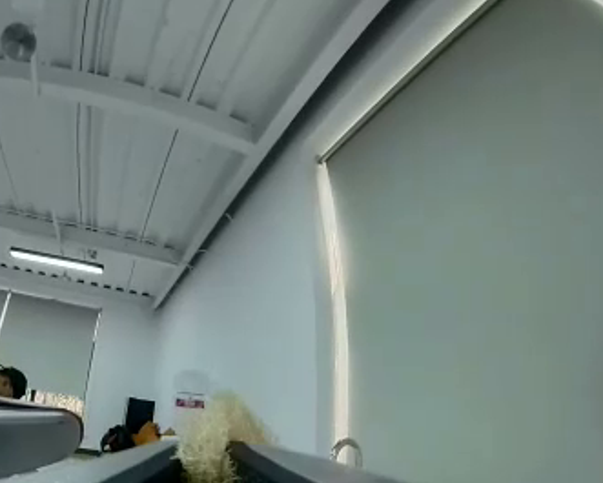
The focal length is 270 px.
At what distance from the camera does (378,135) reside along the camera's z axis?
4.989 ft

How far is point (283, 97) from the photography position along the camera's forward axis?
1722mm

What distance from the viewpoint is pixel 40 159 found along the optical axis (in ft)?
5.782

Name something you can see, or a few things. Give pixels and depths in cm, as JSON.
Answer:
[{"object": "straw-coloured scrubber", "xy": [214, 451], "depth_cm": 7.8}]

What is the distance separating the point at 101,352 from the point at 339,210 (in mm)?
4288

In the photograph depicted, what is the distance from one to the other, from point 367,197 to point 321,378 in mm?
883

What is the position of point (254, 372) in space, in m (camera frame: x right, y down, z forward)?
(-0.239, 0.730, 1.416)

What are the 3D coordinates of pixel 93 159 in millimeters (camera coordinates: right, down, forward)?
(-1682, -798, 1930)

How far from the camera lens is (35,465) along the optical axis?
57 millimetres

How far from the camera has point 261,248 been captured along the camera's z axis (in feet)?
6.115

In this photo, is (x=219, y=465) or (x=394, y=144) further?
(x=394, y=144)

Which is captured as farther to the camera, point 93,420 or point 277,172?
point 93,420

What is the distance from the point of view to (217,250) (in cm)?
263.1

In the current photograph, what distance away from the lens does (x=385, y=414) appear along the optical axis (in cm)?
90.6

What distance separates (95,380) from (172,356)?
1.719 m

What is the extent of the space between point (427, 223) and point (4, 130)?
2943 mm

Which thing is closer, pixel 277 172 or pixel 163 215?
pixel 277 172

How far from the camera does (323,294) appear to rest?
1286 millimetres
